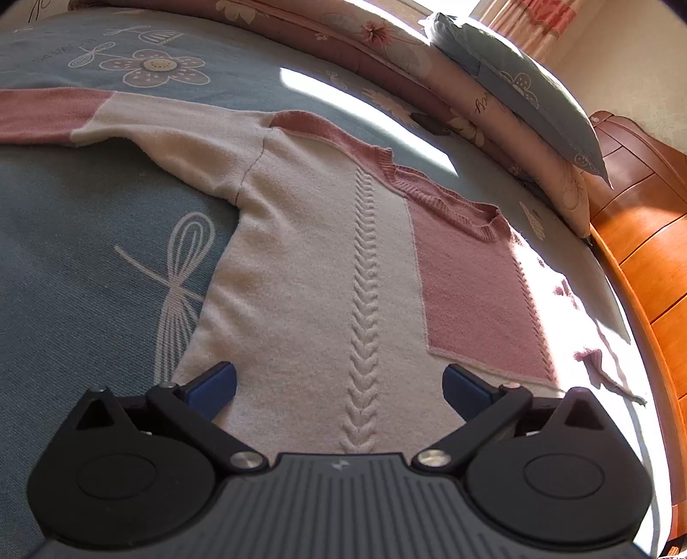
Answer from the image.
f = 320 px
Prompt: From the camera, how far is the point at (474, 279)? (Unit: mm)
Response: 308 mm

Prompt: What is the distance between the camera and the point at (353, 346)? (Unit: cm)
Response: 18.6 cm

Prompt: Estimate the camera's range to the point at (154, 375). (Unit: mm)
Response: 125 mm

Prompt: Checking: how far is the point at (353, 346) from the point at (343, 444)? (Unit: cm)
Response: 5.9 cm

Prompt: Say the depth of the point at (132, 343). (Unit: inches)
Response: 5.0 in

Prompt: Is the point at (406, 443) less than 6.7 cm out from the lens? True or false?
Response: False

